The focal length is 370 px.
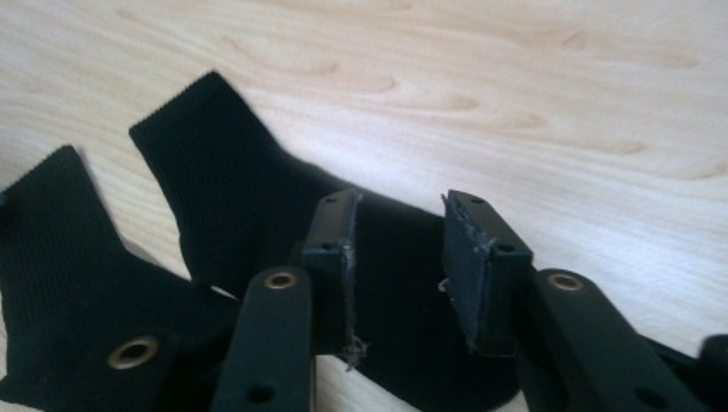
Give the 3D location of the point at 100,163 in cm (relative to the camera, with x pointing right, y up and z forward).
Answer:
(-17.7, 2.8, 24.9)

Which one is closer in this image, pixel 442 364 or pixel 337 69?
pixel 442 364

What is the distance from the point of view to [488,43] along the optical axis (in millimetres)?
226

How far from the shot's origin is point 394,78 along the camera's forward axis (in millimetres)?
229

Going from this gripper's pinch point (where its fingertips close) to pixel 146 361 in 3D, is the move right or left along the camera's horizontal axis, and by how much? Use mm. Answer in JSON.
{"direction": "left", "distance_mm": 40}

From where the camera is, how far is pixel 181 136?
23.7 centimetres

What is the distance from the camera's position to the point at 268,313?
0.206 ft

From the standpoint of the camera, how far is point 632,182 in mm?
178

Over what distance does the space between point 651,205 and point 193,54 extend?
0.987 feet

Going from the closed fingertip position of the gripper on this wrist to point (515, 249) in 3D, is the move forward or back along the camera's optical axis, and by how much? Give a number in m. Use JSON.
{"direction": "back", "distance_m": 0.038}

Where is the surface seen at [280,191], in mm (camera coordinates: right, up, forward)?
(-46, 8, 209)

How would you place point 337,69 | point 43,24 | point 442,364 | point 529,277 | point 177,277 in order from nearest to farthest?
point 529,277, point 442,364, point 177,277, point 337,69, point 43,24

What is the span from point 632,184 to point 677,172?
0.021 m

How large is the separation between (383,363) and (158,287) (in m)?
0.128

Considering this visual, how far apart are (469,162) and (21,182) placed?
0.287 m

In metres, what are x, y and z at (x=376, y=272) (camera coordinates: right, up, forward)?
(0.006, -0.032, 0.180)

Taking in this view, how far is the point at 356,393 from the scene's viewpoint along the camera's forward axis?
0.538 feet

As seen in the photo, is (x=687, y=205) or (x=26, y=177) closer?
(x=687, y=205)

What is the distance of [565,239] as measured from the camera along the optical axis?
173mm

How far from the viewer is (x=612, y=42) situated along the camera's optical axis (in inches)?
8.27

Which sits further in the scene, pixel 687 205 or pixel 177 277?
pixel 177 277

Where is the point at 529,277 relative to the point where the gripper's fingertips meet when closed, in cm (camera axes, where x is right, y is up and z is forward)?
(2.4, -0.8, -3.9)

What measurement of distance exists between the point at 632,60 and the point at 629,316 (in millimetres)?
139

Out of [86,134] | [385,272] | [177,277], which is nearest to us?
[385,272]

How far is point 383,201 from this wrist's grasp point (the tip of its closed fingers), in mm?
85

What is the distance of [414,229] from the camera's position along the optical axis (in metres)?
0.186

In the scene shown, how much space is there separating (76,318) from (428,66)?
0.247 metres
